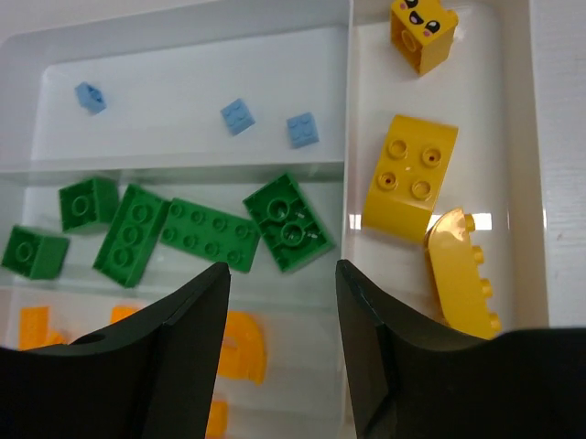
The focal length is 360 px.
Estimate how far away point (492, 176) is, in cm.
19.7
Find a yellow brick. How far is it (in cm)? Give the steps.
Pixel: (412, 166)
Opposite edges: (390, 233), (426, 121)
Size in pixels = sqrt((426 - 390)^2 + (233 - 121)^2) = 118 px
Real size ≈ 5.8 cm
Distance = focal length * real size / size in pixels = 360 * 5.8 / 118 = 17.7 cm
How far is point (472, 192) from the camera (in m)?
0.20
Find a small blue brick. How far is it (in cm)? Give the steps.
Pixel: (239, 119)
Opposite edges: (229, 104), (244, 129)
Size in pixels = sqrt((244 - 229)^2 + (129 - 104)^2) = 29 px
Real size ≈ 1.9 cm
Distance = focal length * real size / size in pixels = 360 * 1.9 / 29 = 23.6 cm
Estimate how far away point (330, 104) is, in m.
0.23
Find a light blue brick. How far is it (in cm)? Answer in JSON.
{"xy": [90, 98], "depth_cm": 26.1}
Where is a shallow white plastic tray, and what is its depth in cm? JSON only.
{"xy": [168, 68], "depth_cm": 26.3}
